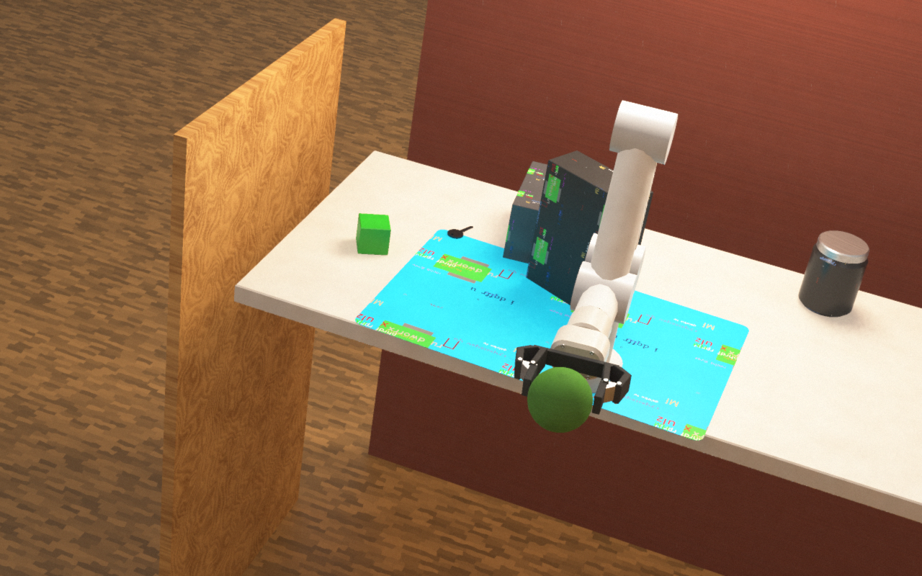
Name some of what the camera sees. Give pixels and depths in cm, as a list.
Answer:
- jar (834, 273): 205.0 cm
- ball (560, 399): 148.8 cm

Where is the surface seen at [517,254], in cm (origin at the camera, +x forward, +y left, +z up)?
(209.8, -8.6, 5.1)

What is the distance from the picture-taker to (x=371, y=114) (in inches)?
173.84

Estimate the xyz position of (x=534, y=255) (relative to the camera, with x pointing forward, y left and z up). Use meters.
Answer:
(2.038, -0.109, 0.048)

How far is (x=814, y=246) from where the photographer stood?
208.3 cm

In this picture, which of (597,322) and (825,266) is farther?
(825,266)

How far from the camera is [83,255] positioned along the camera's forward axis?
3.47 meters

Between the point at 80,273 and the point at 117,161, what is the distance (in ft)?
1.98

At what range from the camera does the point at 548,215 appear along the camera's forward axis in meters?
2.00

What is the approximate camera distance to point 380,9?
5.21 metres

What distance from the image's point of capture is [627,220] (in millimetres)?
1669

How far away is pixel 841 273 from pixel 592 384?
47.3 cm

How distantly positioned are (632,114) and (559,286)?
16.83 inches

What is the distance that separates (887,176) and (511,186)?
2.171ft

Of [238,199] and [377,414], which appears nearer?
[238,199]

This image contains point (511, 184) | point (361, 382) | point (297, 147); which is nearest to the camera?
point (297, 147)

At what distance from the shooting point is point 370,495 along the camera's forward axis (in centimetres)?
285.3

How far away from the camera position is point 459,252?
210.3 cm
